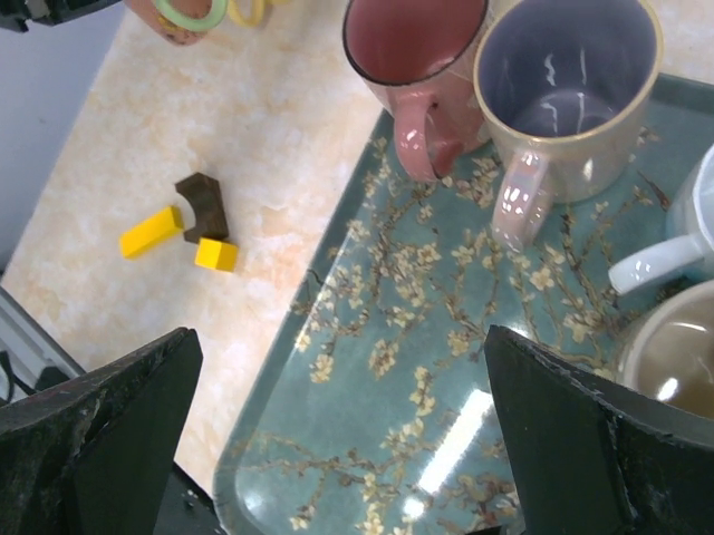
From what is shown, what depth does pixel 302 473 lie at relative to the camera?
1.274 ft

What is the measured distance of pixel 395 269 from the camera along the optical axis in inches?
14.92

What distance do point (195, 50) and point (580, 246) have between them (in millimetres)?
427

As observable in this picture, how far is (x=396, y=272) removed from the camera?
378mm

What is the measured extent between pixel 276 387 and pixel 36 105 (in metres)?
0.479

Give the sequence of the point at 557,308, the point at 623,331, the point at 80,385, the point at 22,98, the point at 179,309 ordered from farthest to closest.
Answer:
the point at 22,98 → the point at 179,309 → the point at 557,308 → the point at 623,331 → the point at 80,385

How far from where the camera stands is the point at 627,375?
0.609 feet

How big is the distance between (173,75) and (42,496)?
52.6 centimetres

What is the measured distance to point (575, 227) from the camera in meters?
0.330

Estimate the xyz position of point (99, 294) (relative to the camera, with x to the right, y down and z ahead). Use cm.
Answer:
(-27.8, 3.0, 51.8)

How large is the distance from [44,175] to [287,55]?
40.0cm

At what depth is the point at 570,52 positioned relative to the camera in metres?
0.284

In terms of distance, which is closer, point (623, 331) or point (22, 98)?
point (623, 331)

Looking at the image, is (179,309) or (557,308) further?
(179,309)

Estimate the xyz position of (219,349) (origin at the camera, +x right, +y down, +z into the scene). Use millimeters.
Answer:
(-127, 76, 444)

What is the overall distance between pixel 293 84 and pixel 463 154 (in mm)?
182

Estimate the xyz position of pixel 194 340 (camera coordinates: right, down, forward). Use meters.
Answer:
(-0.050, 0.022, 0.147)

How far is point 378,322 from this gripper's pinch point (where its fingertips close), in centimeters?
23.2

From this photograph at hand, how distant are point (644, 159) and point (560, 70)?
0.082 metres

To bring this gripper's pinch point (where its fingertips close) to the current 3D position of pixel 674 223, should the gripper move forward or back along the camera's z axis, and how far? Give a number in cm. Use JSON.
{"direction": "forward", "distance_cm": 11.8}

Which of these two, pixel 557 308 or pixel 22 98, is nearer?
pixel 557 308

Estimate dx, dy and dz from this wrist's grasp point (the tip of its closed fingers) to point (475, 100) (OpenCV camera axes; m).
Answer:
(0.078, -0.124, 0.148)

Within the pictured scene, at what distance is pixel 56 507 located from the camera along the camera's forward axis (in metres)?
0.076

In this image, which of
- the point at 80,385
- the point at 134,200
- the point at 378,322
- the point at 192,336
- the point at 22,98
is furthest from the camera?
the point at 22,98

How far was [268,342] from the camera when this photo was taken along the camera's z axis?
1.390 ft

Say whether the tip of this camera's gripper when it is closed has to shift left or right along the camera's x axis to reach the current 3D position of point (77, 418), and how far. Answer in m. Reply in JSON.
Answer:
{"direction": "left", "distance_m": 0.044}

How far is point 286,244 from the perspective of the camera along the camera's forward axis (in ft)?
1.411
